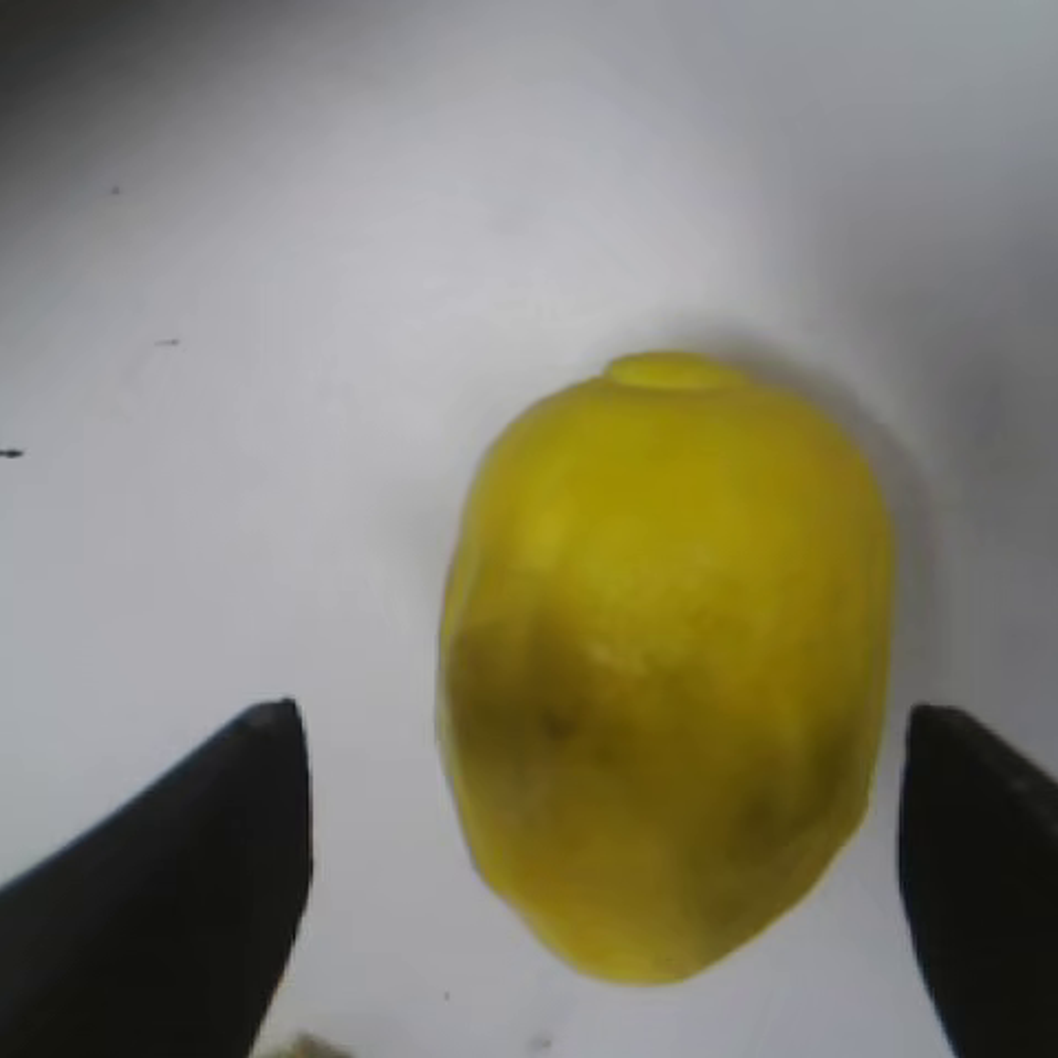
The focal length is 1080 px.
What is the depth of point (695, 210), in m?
0.160
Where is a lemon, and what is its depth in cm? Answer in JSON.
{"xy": [668, 618], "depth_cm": 12.0}
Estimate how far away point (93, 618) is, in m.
0.175
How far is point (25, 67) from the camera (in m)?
0.156
